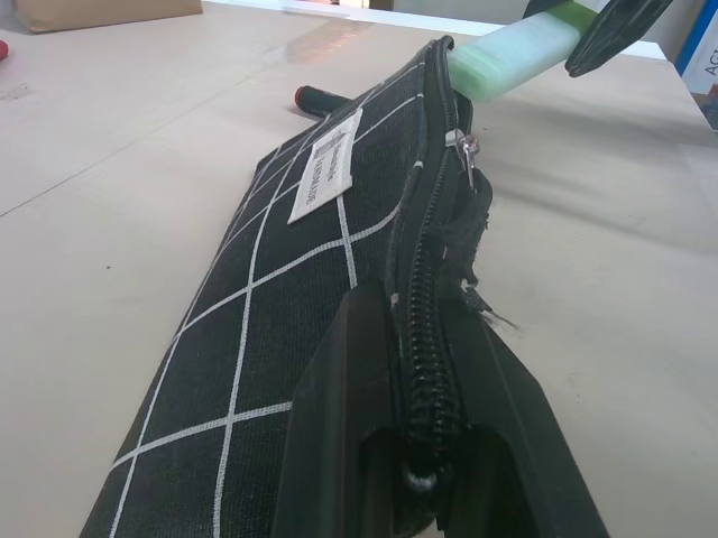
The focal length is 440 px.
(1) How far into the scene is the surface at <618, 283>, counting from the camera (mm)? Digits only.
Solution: 204
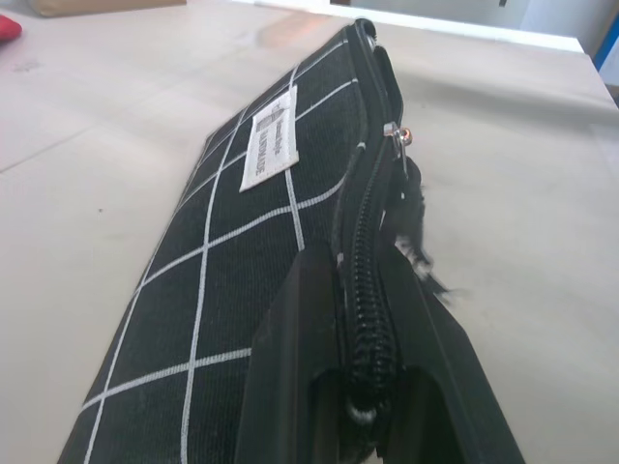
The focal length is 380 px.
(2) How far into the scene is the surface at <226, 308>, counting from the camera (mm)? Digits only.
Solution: 117
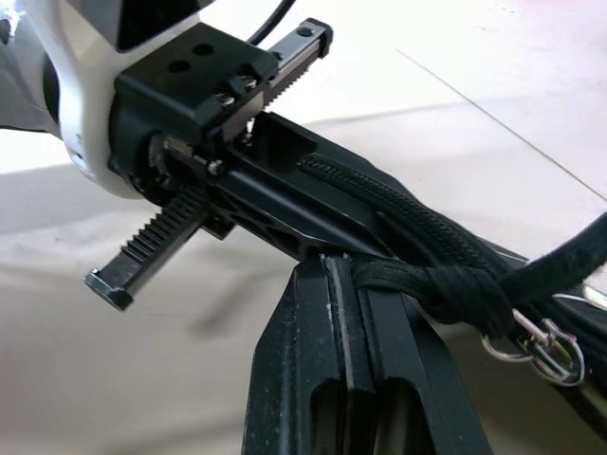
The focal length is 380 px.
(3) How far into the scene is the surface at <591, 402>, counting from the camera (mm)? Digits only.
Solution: 72
